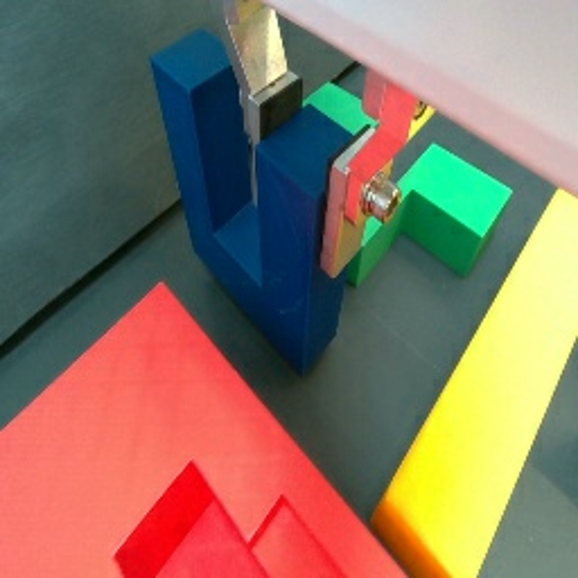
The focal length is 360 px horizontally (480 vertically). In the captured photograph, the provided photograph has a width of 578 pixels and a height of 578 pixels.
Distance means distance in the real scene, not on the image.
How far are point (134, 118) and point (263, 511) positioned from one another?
222 millimetres

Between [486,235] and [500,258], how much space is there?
32 millimetres

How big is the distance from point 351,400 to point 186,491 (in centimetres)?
9.8

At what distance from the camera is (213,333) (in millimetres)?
223

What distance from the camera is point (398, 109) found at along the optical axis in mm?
100

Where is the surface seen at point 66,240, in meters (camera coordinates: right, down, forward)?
(-0.142, -0.025, 0.231)

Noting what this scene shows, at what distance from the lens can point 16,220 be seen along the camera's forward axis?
21.7cm

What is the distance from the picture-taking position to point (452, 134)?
31.3 centimetres

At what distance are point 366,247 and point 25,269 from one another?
0.700 feet

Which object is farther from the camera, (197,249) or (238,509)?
(197,249)

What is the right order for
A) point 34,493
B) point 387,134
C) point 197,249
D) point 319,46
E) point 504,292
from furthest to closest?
point 319,46 → point 197,249 → point 504,292 → point 34,493 → point 387,134

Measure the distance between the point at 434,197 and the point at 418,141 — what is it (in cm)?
9.8

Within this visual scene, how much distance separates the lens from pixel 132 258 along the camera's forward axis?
0.256 metres

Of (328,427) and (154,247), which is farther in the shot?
(154,247)

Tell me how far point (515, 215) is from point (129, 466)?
283mm

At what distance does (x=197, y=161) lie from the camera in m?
0.180

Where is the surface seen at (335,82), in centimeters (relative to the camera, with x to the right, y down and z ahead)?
(5.5, -16.2, 36.3)

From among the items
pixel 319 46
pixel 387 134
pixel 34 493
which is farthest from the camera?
pixel 319 46

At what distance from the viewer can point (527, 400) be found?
157 millimetres

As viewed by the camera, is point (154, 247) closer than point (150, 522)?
No

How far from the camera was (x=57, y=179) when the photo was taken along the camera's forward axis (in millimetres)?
228

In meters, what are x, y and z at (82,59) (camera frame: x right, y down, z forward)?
(-0.134, -0.117, 0.235)

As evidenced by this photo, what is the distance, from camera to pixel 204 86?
6.30 inches
